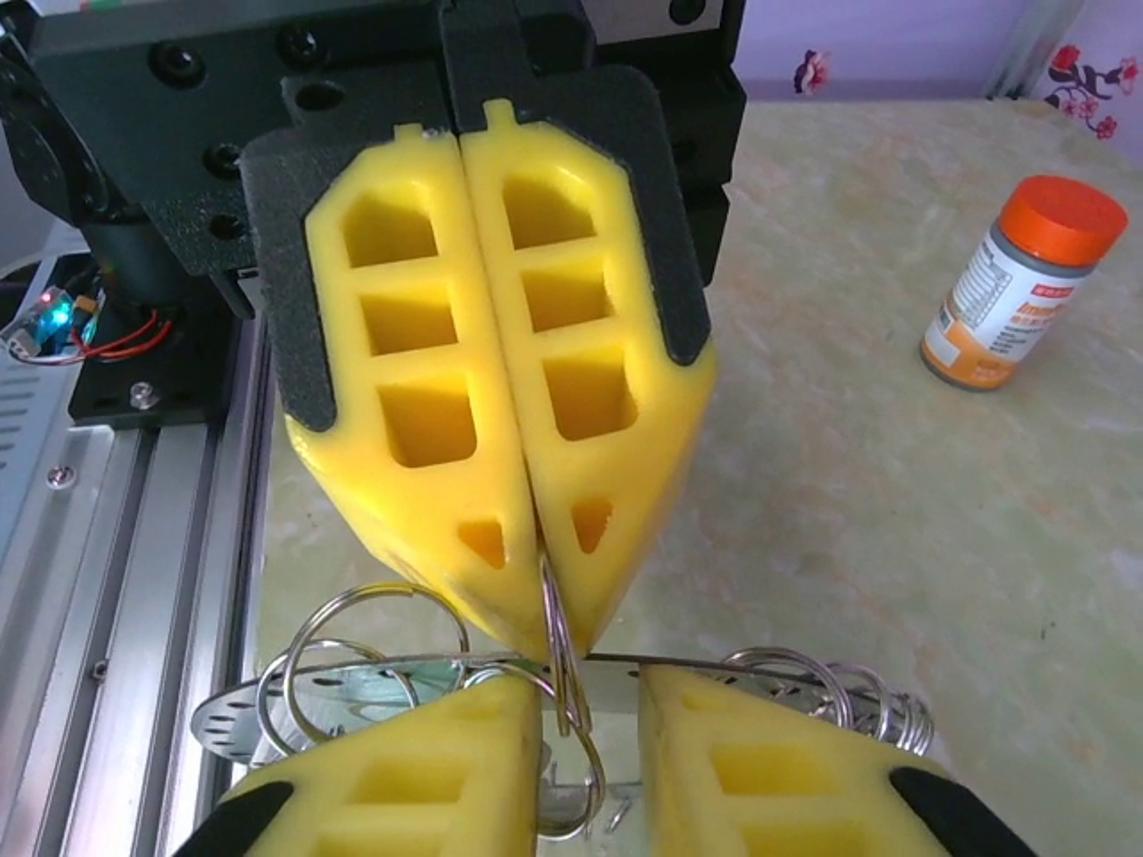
the orange-capped bottle - width - 5.3 centimetres
sensor-to-tabletop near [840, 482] distance - 34.9 centimetres
